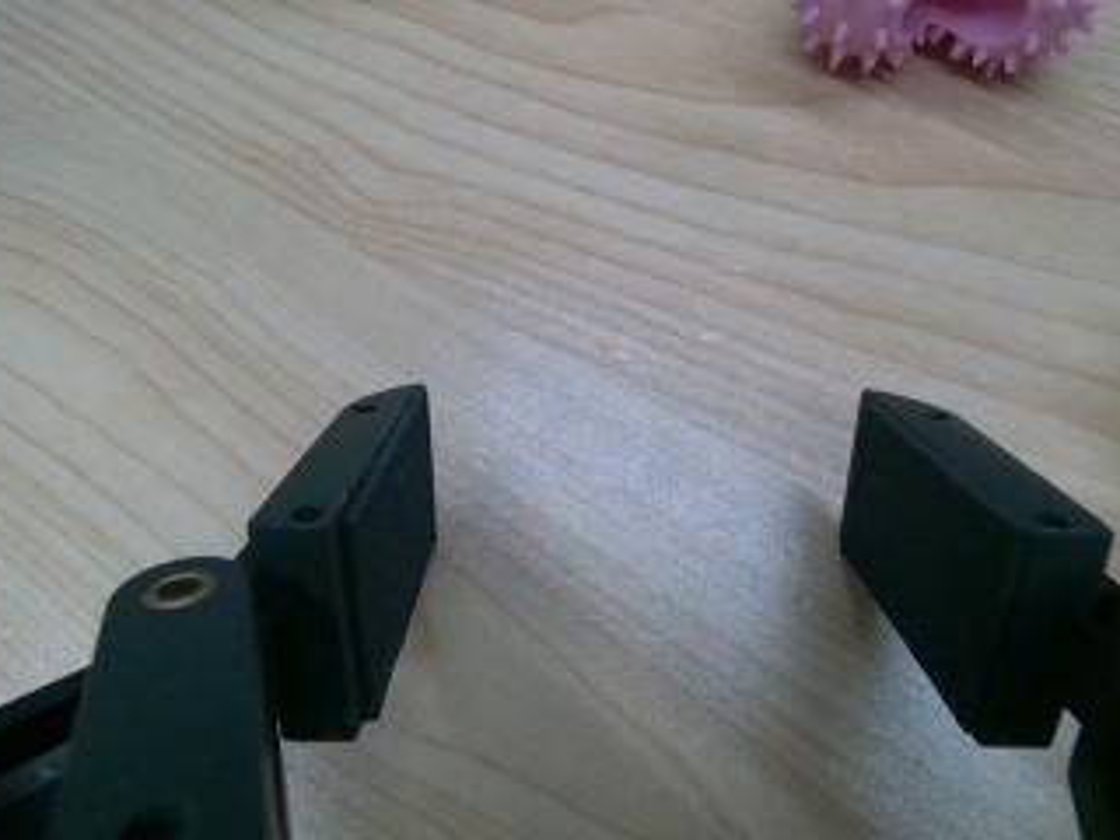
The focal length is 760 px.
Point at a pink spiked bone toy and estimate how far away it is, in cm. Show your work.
Position in the image: (1027, 40)
Endpoints: (803, 38), (1076, 38)
Apparent size = 1076 - 803 = 273 px
Physical size ≈ 5.3 cm
Distance from the camera = focal length * physical size / apparent size = 760 * 5.3 / 273 = 14.8 cm
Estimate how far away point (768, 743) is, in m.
0.09
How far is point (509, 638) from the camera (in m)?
0.10
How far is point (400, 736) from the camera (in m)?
0.09
